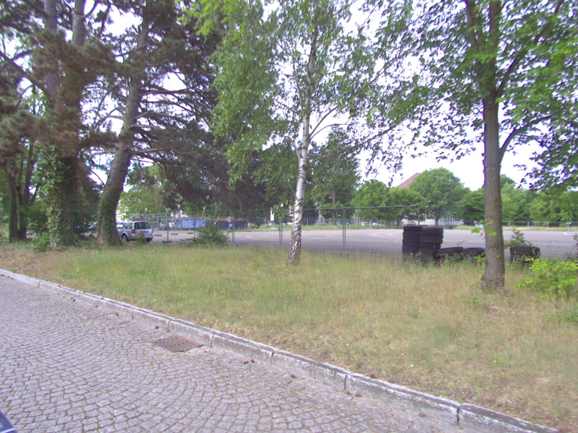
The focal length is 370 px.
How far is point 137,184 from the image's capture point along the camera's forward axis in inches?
864

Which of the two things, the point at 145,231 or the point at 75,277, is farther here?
the point at 145,231

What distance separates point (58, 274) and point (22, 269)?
2475 mm

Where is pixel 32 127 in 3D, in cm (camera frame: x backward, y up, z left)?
(-903, 216, 639)

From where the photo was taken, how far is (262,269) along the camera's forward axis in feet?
29.3

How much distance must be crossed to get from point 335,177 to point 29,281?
350 inches

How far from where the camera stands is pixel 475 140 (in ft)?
23.2

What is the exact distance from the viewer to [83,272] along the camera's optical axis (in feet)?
28.8

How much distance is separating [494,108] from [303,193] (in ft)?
15.3

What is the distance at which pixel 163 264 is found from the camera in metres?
9.45

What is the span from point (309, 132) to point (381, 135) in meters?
2.49

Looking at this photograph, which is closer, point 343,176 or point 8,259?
point 343,176

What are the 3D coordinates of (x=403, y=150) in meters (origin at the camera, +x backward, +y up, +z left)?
(-9.44, 1.59, -2.84)

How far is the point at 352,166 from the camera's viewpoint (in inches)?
413

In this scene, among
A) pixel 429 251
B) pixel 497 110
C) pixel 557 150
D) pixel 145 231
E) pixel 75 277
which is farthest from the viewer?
pixel 145 231

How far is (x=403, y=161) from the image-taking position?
9471mm

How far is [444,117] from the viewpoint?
6530 millimetres

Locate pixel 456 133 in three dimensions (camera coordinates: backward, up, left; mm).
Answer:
(-7056, 1506, -3113)

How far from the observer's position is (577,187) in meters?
6.62

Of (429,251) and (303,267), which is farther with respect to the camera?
(429,251)

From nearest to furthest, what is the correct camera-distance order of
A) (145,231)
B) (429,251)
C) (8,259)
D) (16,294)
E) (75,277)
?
(16,294)
(75,277)
(429,251)
(8,259)
(145,231)

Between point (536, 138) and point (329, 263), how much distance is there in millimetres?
5230

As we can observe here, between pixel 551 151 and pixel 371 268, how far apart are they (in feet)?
15.0
